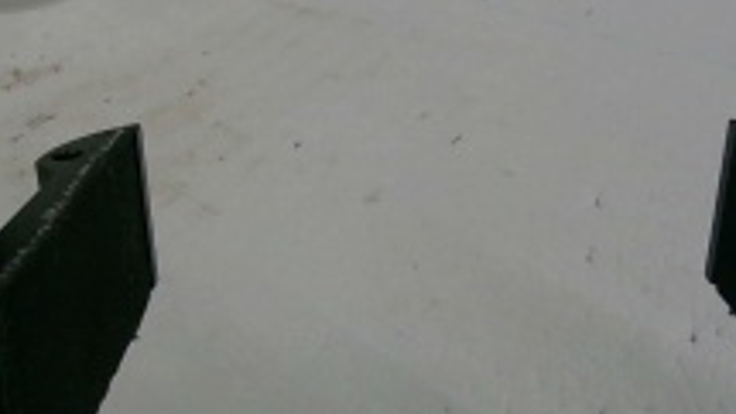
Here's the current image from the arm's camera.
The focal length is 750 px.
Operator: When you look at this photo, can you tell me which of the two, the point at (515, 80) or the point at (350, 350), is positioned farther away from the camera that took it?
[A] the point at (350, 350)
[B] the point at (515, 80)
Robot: B
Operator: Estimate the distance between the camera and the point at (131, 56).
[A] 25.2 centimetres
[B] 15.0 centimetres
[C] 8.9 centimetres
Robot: A
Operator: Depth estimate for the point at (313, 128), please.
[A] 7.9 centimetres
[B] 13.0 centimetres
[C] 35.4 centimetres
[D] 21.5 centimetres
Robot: D
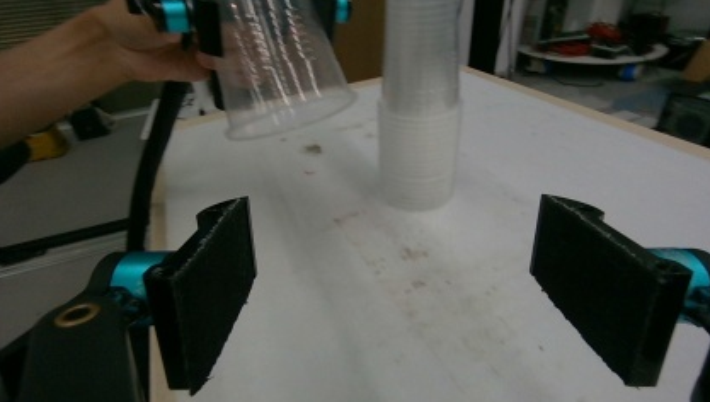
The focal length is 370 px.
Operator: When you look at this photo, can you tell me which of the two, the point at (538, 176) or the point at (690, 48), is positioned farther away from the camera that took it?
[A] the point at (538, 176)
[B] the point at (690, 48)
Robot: B
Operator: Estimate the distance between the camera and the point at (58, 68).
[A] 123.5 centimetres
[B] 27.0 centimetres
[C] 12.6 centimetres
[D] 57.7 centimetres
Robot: B
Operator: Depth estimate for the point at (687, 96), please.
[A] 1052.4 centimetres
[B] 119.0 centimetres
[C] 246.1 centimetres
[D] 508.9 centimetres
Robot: B
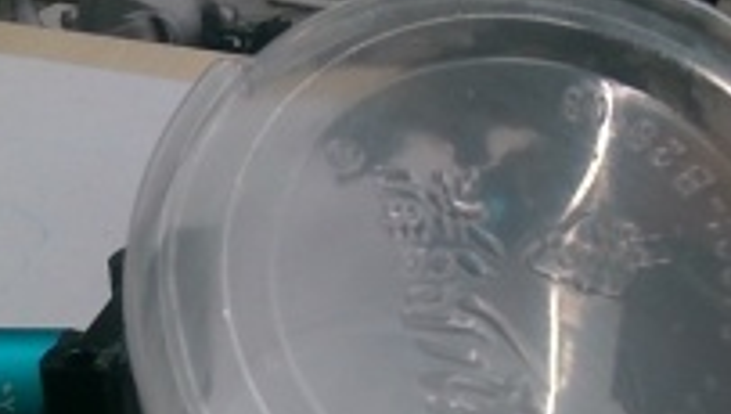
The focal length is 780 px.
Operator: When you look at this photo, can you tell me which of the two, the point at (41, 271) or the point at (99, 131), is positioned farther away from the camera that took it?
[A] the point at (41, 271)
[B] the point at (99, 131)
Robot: B
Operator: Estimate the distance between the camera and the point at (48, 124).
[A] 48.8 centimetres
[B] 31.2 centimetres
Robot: A
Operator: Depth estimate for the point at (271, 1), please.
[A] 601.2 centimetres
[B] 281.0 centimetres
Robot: B
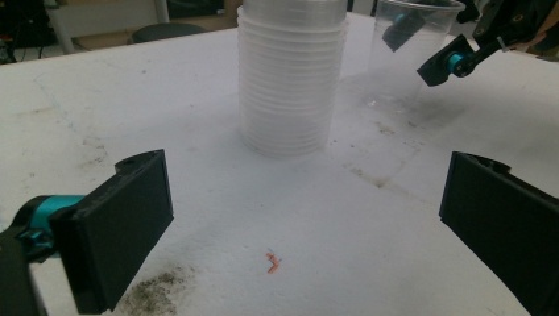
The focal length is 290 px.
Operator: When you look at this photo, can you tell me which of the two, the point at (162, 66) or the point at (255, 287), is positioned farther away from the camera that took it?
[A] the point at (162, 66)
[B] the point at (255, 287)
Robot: A
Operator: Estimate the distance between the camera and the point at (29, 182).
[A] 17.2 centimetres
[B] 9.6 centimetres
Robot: A
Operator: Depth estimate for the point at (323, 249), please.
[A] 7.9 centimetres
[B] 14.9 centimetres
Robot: B
